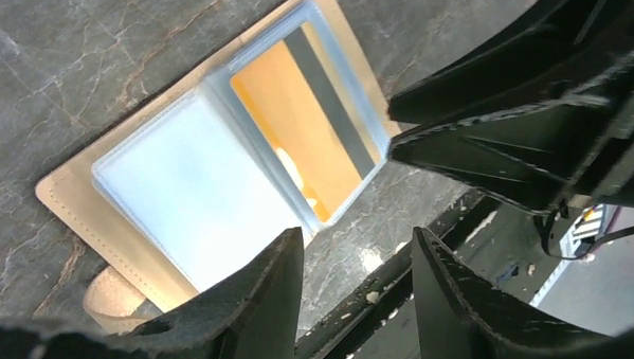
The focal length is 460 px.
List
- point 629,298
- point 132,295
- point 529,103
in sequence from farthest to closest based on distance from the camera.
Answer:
point 629,298
point 132,295
point 529,103

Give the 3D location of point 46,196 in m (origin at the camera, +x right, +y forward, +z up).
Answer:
(-0.096, 0.173, -0.006)

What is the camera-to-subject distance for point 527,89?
0.584ft

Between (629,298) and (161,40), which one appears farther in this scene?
(629,298)

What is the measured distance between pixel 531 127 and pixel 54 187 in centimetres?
18.9

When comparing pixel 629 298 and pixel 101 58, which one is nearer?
pixel 101 58

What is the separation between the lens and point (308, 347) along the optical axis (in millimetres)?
261

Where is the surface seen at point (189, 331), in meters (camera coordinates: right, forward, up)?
(-0.019, 0.072, -0.023)

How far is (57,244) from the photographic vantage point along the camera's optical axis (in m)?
0.179

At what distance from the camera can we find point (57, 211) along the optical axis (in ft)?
0.574

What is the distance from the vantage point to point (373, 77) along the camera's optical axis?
253mm

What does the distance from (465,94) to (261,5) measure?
106 mm

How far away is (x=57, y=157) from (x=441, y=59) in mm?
225

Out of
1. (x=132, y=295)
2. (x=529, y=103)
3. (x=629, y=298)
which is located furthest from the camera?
(x=629, y=298)

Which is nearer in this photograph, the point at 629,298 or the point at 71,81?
the point at 71,81

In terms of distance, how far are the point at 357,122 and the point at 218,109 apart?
0.079 meters

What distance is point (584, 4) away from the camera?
0.184 meters

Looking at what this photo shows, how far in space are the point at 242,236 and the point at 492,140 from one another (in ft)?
0.395

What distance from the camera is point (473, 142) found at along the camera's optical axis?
0.201 meters

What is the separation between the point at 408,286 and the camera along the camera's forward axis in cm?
30.7

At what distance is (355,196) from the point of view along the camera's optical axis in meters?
0.253

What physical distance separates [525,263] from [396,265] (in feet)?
0.527

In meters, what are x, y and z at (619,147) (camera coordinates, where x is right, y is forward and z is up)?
(0.127, 0.179, 0.013)
